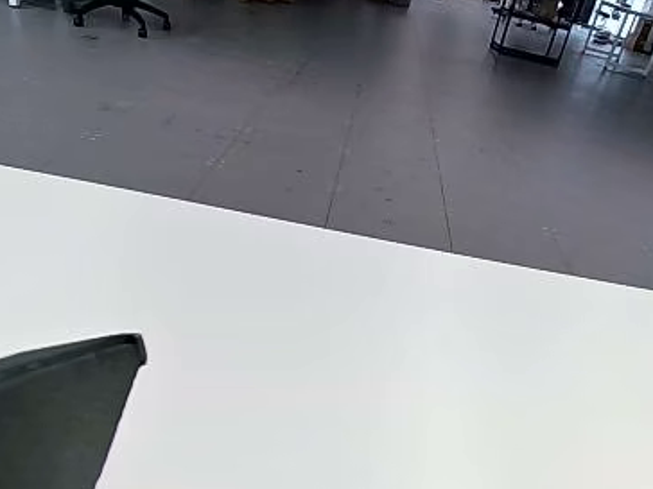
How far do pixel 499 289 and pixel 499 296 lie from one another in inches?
0.47

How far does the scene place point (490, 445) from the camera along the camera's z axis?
0.881ft

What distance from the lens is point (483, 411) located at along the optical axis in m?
0.290

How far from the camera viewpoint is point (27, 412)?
74mm

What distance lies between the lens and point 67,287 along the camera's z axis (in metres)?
0.340

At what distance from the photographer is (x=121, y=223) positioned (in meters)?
0.411

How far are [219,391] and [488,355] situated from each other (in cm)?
16.7

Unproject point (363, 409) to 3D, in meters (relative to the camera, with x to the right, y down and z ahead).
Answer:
(0.019, 0.087, 0.281)

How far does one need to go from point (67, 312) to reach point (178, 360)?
71 mm

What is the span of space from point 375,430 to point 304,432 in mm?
36

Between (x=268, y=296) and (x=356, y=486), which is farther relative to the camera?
(x=268, y=296)

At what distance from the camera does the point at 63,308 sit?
324 mm

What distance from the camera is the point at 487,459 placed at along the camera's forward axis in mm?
260

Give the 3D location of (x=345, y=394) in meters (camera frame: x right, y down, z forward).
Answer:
(0.010, 0.082, 0.289)

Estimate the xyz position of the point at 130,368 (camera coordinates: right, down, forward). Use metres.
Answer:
(-0.034, 0.022, 0.101)

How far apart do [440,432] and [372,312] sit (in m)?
0.106

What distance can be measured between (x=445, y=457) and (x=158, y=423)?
0.138 metres

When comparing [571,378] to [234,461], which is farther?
[571,378]

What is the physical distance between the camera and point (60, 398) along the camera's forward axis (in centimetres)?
8.1

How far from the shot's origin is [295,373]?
0.299m
